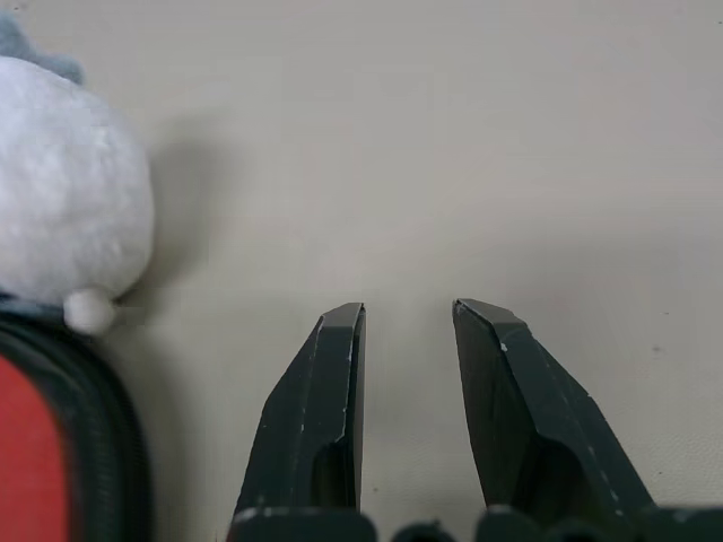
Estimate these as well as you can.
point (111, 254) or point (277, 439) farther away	point (111, 254)
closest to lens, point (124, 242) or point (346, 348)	point (346, 348)
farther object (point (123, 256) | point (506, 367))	point (123, 256)
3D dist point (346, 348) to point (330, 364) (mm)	4
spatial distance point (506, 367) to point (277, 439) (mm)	36
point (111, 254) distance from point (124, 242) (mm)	5
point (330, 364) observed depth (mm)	71
